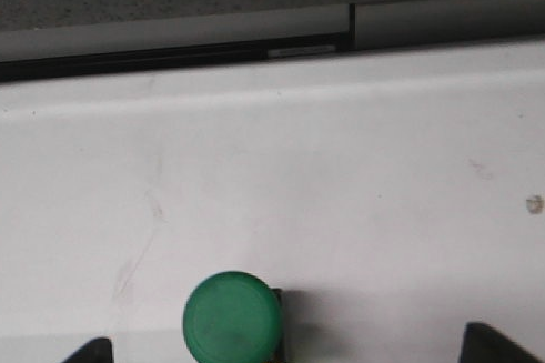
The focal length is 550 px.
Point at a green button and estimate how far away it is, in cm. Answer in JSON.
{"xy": [233, 312], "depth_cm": 20.7}
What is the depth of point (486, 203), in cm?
28.5
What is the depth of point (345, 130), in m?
0.304
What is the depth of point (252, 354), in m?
0.203
